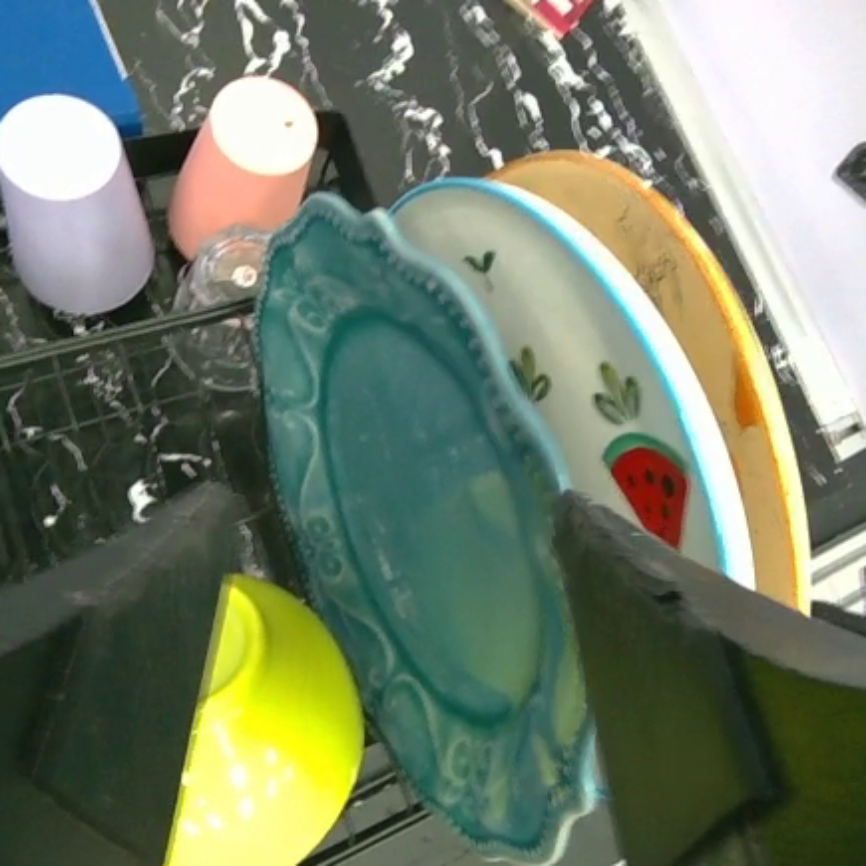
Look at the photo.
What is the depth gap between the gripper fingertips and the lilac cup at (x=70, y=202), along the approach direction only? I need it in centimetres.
About 25.3 cm

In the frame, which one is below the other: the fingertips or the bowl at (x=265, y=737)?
The bowl at (x=265, y=737)

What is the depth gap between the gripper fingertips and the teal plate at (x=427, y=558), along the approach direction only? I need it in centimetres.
About 4.8 cm

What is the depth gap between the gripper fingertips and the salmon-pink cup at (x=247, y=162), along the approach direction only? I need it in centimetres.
About 29.8 cm

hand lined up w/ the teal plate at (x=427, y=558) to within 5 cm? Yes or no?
No

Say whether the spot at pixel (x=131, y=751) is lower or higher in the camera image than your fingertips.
Lower

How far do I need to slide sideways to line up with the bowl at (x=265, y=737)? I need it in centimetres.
Left 4.0 cm

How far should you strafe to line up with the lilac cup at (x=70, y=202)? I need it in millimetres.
Left 172 mm

